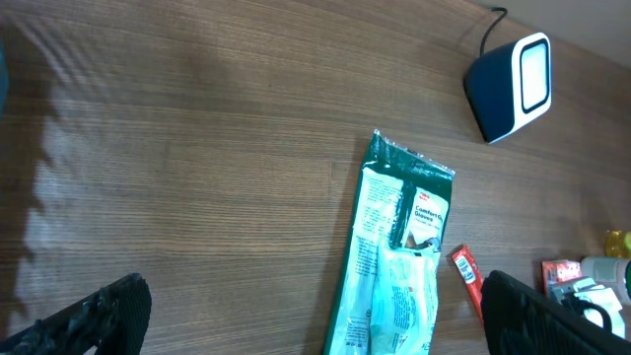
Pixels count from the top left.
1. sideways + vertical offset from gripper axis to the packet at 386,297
6.9 cm right, then 17.2 cm down
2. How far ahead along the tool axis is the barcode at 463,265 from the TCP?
24.3 cm
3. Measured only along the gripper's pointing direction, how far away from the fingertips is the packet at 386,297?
16.2 cm
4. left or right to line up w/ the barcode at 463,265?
Right
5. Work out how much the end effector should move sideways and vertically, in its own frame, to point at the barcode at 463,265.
18.6 cm right, then 20.4 cm down
